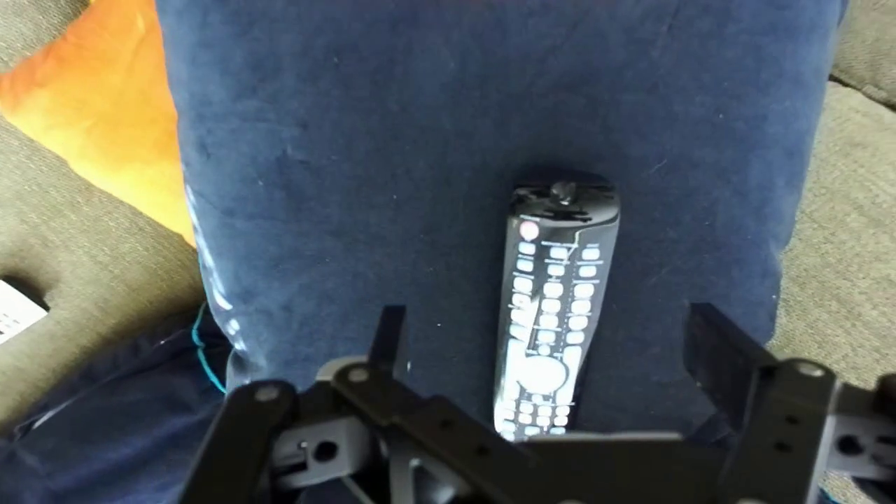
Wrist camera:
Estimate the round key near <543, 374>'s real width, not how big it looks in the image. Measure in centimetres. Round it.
2 cm
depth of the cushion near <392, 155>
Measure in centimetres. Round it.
25 cm
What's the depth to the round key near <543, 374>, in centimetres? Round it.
27 cm
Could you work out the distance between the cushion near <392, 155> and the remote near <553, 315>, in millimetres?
109 mm
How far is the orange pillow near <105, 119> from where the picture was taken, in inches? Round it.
14 in
